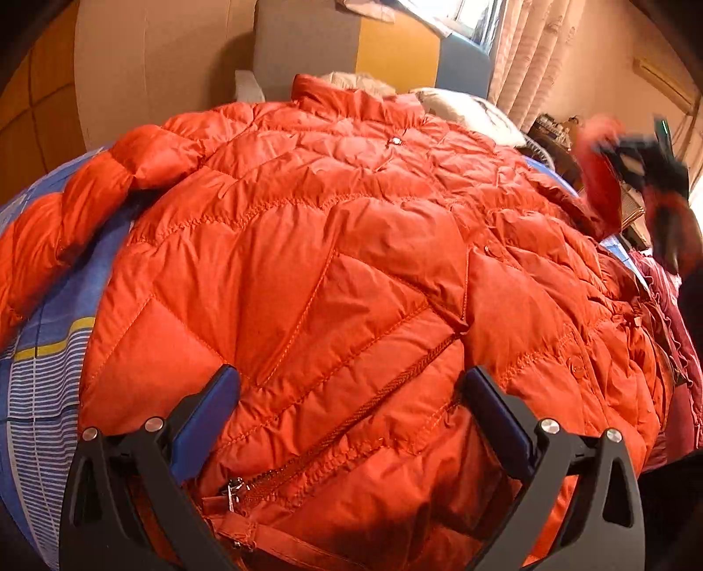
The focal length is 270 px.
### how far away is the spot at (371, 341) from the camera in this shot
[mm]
Roughly 105 millimeters from the viewpoint.

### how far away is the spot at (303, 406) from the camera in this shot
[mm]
Roughly 89 millimeters from the viewpoint.

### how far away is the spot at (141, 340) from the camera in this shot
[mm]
Roughly 81 millimeters from the viewpoint.

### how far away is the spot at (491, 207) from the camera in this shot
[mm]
Roughly 218 millimeters from the viewpoint.

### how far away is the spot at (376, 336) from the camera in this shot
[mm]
Roughly 107 millimeters from the viewpoint.

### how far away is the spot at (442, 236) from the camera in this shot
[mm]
Roughly 151 millimeters from the viewpoint.

